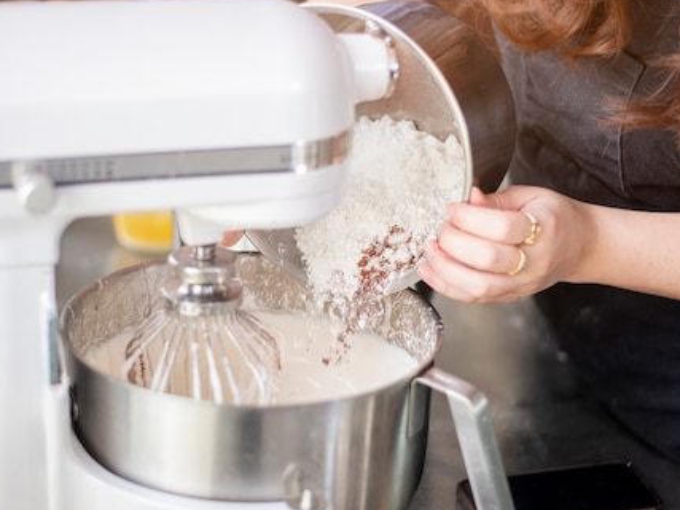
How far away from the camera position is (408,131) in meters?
0.93

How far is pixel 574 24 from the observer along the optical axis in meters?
1.05

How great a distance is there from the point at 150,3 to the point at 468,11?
58 cm

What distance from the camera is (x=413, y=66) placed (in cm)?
87

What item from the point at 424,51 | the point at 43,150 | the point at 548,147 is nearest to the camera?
the point at 43,150

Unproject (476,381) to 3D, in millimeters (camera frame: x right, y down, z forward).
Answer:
(140, 130, 1282)

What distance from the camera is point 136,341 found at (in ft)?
2.94

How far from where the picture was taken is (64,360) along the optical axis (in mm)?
802

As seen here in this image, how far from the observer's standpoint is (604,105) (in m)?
1.16

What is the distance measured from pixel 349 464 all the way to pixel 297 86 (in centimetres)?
24

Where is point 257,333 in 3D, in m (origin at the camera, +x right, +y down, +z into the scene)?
(-0.06, 0.06, 0.91)

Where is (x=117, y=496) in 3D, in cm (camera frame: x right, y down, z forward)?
(-14, 15, 79)

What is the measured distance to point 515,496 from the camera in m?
1.07

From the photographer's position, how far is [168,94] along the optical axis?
697 millimetres

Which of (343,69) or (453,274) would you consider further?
(453,274)

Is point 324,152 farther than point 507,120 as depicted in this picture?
No

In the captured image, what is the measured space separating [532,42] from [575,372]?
15.8 inches

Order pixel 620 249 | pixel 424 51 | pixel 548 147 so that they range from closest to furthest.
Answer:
pixel 424 51 → pixel 620 249 → pixel 548 147

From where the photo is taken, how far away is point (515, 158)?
1.38 meters

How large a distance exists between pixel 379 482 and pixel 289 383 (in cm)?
15

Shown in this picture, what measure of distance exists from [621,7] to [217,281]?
460mm

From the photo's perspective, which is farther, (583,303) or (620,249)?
(583,303)
